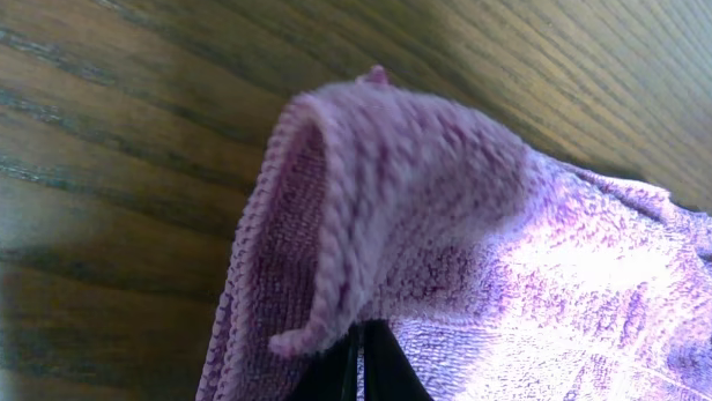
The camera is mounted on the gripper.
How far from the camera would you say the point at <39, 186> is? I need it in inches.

About 2.5 in from the camera.

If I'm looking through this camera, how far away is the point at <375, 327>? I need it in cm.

Approximately 8.4 cm.

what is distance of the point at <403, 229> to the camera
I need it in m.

0.091 m.

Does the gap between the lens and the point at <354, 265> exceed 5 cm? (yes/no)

Yes

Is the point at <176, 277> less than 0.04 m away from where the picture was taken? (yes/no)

No

